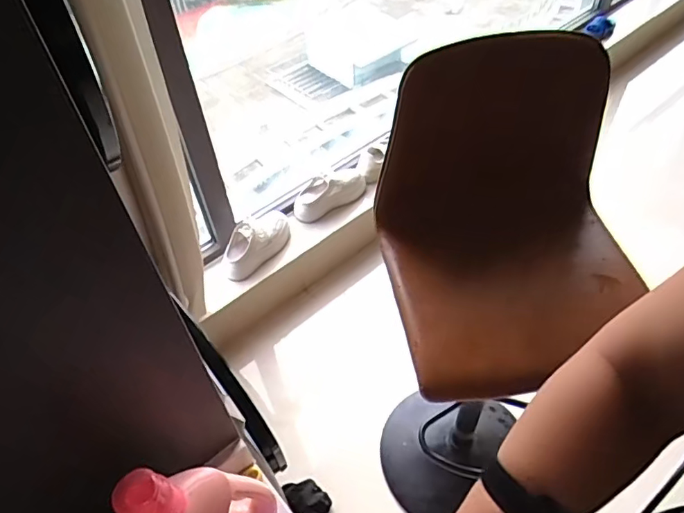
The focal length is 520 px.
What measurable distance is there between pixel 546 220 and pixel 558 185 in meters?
0.07

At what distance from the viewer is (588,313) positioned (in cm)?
75.4

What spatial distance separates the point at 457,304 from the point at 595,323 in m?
0.19

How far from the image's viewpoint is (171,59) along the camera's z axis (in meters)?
1.14

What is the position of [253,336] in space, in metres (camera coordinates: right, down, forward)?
(-0.300, 0.271, 1.746)

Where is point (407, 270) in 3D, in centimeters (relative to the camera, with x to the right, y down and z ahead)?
(10.2, 2.1, 81.4)

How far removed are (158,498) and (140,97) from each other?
0.72m

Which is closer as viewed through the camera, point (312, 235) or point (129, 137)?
point (129, 137)

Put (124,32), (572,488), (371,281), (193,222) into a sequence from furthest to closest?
1. (371,281)
2. (193,222)
3. (124,32)
4. (572,488)

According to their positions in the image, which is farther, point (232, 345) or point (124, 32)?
point (232, 345)

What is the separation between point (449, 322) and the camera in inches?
30.06

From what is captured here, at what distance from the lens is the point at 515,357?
75.0cm

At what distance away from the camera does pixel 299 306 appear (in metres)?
1.77

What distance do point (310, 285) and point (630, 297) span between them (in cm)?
108.4

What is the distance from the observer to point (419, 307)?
76.4 cm

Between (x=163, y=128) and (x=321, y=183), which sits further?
(x=321, y=183)

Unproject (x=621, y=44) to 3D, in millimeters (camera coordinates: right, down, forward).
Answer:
(1261, -957, 2398)

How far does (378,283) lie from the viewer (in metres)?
1.92

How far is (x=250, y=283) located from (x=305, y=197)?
13.26 inches

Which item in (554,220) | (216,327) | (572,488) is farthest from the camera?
(216,327)

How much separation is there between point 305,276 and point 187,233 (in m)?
0.56

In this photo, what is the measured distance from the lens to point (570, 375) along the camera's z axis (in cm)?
35.8

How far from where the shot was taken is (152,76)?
89.1cm
